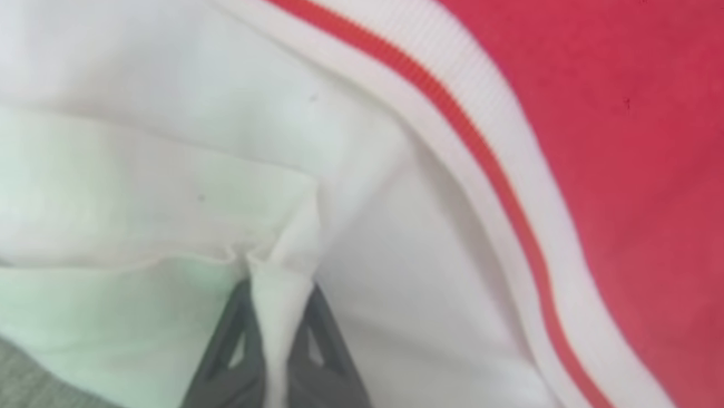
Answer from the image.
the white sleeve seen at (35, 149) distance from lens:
8.1 cm
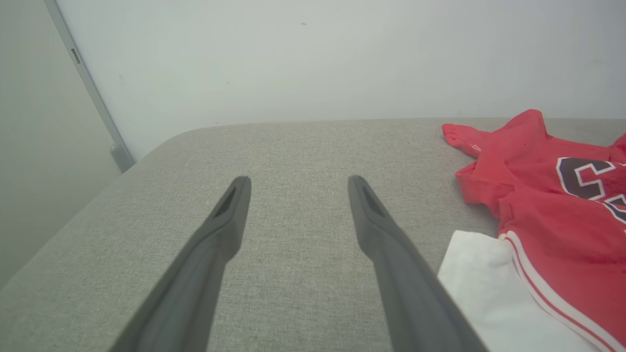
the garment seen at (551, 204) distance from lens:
22.1 cm
